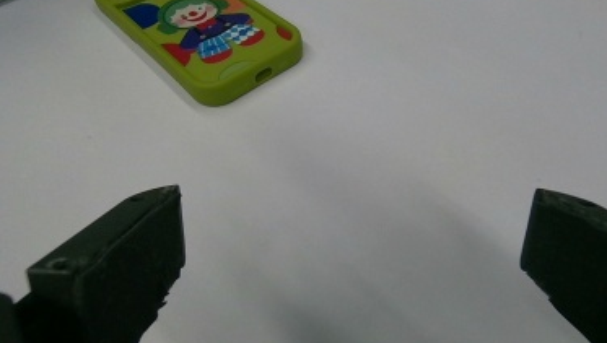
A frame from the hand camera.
green case position in the image: column 199, row 38
real distance point column 147, row 121 to point column 298, row 295: 12.4 cm
